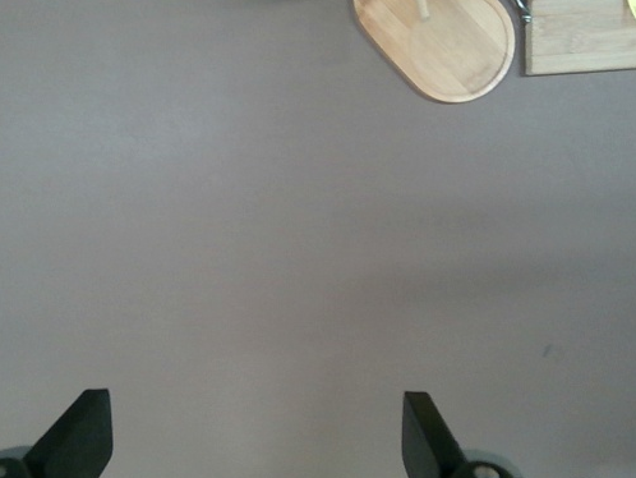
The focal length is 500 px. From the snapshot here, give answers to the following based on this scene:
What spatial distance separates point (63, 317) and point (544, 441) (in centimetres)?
68.3

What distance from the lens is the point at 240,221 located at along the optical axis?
0.637 metres

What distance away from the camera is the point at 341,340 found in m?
0.669

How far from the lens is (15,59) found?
59.1cm

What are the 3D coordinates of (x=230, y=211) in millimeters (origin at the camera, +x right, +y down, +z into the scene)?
(-114, -36, 635)

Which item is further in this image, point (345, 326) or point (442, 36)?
point (345, 326)

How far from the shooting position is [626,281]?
0.673m

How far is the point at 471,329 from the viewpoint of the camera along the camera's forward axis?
67.4 centimetres

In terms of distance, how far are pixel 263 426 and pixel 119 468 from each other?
217 mm

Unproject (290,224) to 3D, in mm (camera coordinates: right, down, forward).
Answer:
(-36, -19, 641)

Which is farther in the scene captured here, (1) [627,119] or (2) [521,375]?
(2) [521,375]

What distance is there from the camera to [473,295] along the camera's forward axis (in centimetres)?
66.7

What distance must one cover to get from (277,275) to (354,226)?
11.8cm

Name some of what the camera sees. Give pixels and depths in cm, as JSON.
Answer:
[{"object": "rack", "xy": [437, 17], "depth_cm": 59.8}]

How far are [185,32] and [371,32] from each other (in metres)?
0.227

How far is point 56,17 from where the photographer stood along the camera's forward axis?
58.6 centimetres

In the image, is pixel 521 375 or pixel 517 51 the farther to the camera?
pixel 521 375

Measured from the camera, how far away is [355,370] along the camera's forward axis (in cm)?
67.7
